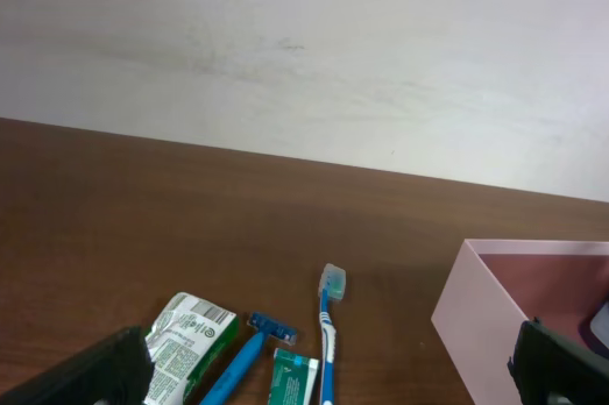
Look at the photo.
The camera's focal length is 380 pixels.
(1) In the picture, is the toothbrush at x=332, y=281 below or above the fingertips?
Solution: The toothbrush at x=332, y=281 appears above the fingertips in the picture.
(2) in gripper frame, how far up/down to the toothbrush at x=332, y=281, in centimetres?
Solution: Go 14.4 cm down.
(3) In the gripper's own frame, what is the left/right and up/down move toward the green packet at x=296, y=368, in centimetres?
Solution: You'd move 2.8 cm left and 14.9 cm down.
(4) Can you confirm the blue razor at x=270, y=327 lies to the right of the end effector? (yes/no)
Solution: no
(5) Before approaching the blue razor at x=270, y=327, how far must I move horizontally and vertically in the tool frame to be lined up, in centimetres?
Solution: Move 5.1 cm left and 14.3 cm down.
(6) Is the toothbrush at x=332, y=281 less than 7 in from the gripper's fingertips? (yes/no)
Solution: no
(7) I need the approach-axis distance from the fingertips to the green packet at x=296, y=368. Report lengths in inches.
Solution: I'd say 4.8 in.
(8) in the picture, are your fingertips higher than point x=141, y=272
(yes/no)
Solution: No.
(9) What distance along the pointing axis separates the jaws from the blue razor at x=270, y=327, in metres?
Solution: 0.157 m more.
